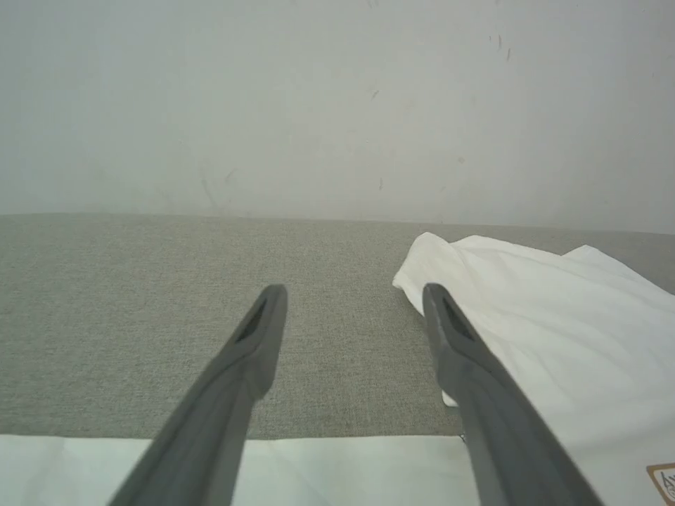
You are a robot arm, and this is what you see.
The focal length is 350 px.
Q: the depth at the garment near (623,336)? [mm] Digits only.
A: 249
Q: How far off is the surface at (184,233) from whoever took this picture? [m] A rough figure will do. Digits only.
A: 0.36
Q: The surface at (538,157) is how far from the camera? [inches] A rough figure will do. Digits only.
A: 22
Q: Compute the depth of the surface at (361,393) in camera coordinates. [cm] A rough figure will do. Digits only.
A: 20
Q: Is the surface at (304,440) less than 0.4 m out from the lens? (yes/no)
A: yes
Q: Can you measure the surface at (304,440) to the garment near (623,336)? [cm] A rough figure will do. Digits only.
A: 25
